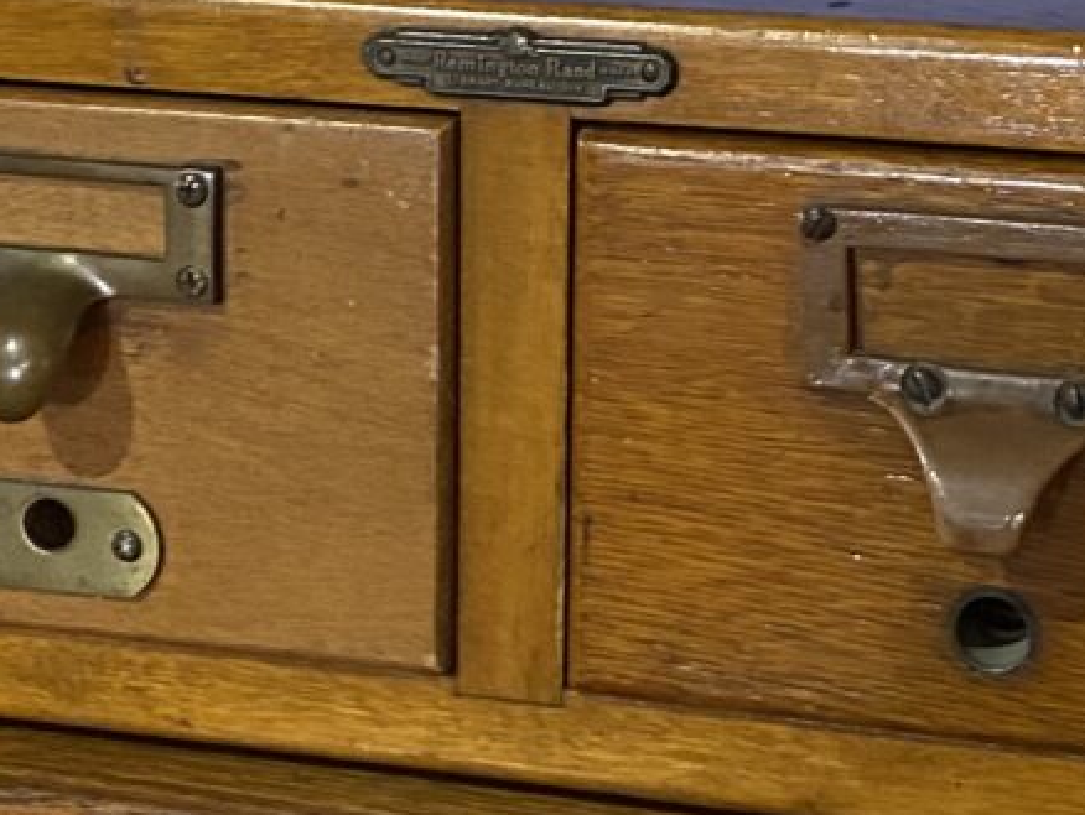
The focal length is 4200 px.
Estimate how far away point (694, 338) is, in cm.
71.0
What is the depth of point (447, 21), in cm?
70.4
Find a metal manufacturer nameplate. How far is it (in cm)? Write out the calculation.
Position in the image: (518, 65)
Edge pixels: (365, 55), (677, 75)
Apparent size = √((677 − 365)² + (75 − 55)²) = 313 px
Real size ≈ 5.2 cm
Depth = focal length × real size / apparent size = 4200 × 5.2 / 313 = 69.8 cm
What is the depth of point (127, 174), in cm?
72.0
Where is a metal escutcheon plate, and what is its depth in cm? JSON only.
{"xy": [53, 538], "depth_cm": 74.9}
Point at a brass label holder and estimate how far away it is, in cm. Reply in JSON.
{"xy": [1006, 409], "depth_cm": 69.0}
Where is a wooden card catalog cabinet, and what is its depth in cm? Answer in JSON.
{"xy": [672, 323], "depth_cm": 71.1}
